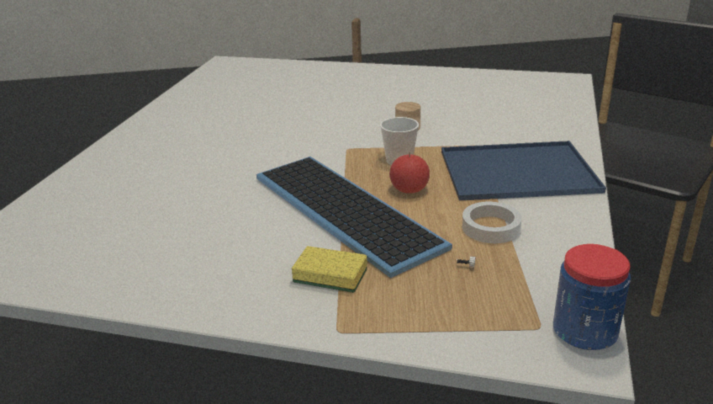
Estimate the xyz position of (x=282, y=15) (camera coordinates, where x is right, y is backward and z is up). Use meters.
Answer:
(-0.503, -4.595, 1.259)

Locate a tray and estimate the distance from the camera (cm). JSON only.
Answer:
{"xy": [520, 171], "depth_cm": 136.2}

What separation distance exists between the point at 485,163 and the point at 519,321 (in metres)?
0.499

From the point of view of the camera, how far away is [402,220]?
3.887 ft

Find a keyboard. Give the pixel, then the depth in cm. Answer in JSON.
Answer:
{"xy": [355, 216], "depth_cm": 120.0}

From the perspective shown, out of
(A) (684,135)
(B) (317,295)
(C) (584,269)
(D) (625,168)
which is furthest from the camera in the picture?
(A) (684,135)

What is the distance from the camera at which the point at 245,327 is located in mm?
975

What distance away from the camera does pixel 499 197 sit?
127.2 centimetres

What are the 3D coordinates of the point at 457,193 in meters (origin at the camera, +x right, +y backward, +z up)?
(0.191, -1.281, 0.017)

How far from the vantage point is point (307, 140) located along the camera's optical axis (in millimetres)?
1535

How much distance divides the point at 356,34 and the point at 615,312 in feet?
10.931

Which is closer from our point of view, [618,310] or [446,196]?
[618,310]

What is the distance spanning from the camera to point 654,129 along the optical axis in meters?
3.525

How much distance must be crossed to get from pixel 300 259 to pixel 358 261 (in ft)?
0.301

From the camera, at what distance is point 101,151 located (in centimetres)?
152.3

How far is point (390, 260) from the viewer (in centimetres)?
107.8

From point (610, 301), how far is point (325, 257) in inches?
16.82

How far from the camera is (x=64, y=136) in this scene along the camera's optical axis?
145.27 inches

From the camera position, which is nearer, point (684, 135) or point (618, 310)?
point (618, 310)
